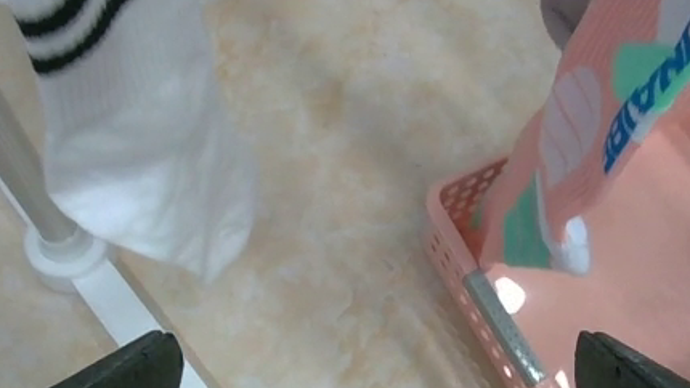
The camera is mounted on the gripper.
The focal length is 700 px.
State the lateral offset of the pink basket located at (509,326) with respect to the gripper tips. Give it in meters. right 0.083 m
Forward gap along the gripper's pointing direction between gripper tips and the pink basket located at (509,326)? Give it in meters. 0.165 m
